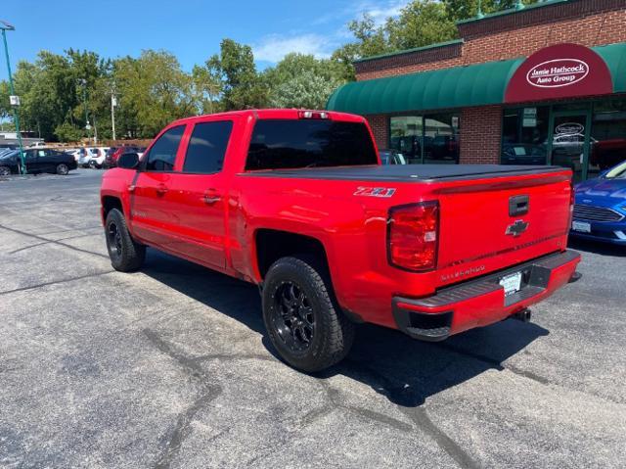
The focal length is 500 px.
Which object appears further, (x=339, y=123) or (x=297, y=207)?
(x=339, y=123)

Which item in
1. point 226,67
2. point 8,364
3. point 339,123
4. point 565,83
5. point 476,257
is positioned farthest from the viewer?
point 226,67

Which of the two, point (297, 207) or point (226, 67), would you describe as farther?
point (226, 67)

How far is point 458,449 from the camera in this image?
2723mm

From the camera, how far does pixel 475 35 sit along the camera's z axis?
15.5 m

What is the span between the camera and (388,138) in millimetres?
18422

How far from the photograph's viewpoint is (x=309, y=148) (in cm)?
464

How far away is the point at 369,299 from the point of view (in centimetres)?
306

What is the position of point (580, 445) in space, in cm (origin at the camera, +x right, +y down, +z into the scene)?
(146, 116, 273)

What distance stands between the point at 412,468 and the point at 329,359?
3.33ft

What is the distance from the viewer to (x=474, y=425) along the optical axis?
9.71 feet

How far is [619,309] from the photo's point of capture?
16.0 feet

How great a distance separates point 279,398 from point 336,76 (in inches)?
2285

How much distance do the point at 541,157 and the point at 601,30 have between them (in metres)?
3.47

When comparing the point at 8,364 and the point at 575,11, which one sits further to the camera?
the point at 575,11

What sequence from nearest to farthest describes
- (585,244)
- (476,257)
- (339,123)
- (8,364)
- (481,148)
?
(476,257), (8,364), (339,123), (585,244), (481,148)

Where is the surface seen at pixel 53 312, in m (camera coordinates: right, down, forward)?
(-2.63, 0.79, 5.07)

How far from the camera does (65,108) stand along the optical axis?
7688cm

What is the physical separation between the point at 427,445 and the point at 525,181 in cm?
179

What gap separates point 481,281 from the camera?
10.4ft

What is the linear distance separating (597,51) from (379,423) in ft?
40.5

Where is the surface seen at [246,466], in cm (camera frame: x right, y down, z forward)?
(-34, 121, 261)

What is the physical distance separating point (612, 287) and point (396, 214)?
4109mm
